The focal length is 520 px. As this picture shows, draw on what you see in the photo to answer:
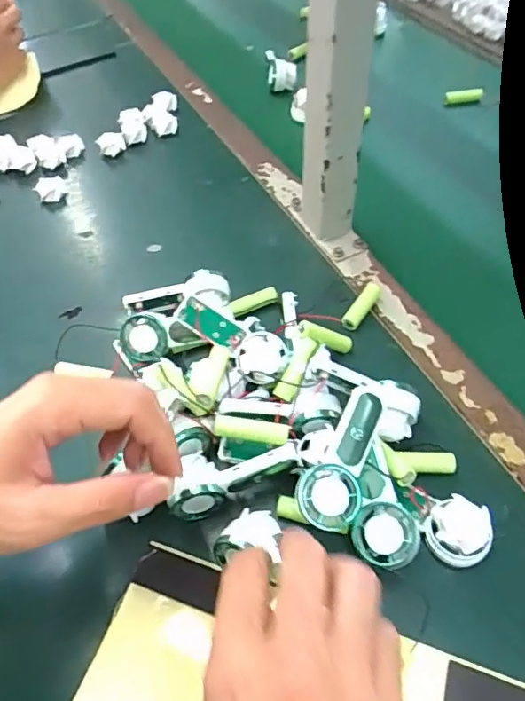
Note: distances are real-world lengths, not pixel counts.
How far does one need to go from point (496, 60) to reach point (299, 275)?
56.2 centimetres

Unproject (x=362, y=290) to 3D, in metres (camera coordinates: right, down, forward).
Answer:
(0.095, -0.057, 0.499)

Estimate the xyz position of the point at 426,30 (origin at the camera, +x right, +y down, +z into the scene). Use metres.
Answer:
(0.283, -0.553, 0.908)

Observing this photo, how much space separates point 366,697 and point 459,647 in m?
0.147

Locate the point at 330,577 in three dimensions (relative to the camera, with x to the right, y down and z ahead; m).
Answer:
(0.030, 0.102, 0.235)

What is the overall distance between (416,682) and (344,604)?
13.1 centimetres

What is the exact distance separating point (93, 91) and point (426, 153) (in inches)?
21.50

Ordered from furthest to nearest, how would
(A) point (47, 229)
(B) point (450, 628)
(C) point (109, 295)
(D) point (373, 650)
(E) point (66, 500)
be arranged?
(A) point (47, 229) > (C) point (109, 295) > (B) point (450, 628) > (E) point (66, 500) > (D) point (373, 650)

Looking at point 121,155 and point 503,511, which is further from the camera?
point 121,155

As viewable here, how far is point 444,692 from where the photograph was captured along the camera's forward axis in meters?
0.308

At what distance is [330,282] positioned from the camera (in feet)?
1.664

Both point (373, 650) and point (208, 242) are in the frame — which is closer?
point (373, 650)

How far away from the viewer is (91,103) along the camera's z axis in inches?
33.61

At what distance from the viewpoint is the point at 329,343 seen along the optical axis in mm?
450

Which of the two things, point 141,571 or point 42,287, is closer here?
point 141,571

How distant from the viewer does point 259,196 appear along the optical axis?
0.613 meters

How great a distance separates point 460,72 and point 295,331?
0.586 metres

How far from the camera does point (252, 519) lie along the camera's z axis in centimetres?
35.0

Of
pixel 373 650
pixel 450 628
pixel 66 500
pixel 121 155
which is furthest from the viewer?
pixel 121 155

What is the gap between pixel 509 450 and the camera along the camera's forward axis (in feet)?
1.314

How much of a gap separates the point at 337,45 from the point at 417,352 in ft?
0.834

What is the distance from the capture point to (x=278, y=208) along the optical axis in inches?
23.34

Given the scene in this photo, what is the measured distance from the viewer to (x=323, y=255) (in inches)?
21.15
